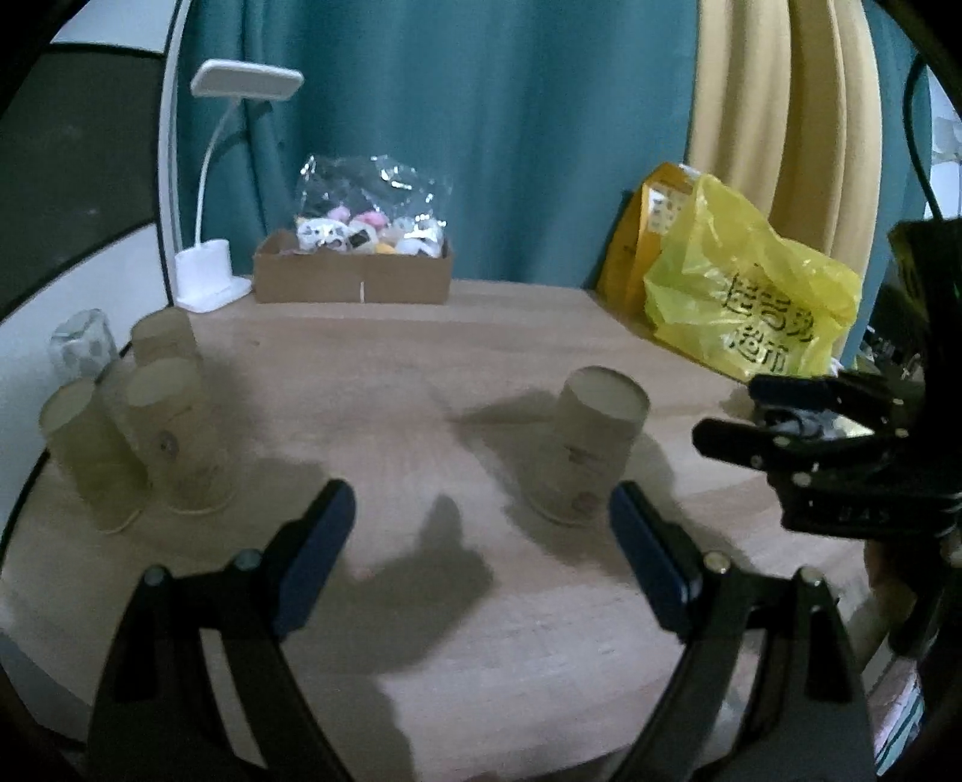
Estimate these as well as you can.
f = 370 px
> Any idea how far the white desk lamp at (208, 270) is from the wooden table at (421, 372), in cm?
34.8 centimeters
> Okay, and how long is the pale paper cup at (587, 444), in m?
0.102 meters
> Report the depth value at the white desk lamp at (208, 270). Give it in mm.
381 millimeters
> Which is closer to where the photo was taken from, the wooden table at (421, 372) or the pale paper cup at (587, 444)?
The pale paper cup
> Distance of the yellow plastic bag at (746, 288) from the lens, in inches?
15.7 inches
